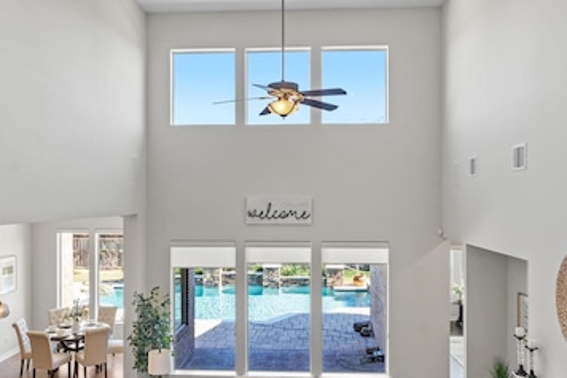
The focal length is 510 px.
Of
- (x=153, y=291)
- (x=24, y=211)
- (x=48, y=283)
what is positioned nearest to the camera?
(x=24, y=211)

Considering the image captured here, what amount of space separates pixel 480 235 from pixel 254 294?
11.6 feet

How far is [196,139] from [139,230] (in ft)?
5.27

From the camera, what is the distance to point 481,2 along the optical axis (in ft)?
19.4

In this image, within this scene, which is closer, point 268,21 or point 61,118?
point 61,118

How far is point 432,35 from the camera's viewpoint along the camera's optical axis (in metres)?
7.71

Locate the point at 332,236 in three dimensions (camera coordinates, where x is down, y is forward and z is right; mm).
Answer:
(726, 7704, 726)

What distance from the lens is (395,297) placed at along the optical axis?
760 cm

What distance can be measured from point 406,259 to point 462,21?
3.33 meters

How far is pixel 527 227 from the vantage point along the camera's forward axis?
4.45 metres

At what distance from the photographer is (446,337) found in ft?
24.6

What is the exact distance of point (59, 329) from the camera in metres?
9.27

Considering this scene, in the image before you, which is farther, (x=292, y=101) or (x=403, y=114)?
(x=403, y=114)

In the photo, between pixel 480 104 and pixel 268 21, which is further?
pixel 268 21

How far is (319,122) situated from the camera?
305 inches

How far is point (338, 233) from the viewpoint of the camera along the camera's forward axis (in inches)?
303

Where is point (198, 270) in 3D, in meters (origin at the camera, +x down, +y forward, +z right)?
(1.26, 7.89, -1.32)

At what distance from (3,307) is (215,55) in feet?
17.9

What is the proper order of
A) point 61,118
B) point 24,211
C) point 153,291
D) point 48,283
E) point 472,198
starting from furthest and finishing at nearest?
point 48,283, point 153,291, point 472,198, point 61,118, point 24,211

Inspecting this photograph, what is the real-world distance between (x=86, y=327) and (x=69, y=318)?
4.09ft

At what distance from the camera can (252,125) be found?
7778 mm

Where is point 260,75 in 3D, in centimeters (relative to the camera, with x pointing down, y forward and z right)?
(-171, 791, -36)

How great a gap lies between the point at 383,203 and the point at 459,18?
269 cm
